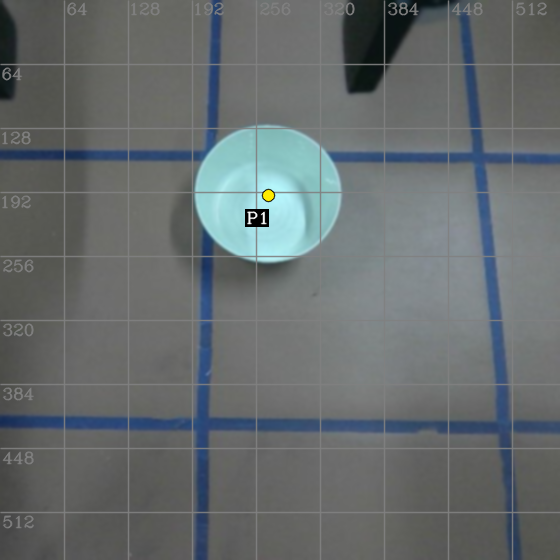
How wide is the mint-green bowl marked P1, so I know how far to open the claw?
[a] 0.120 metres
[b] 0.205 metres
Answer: [a] 0.120 metres
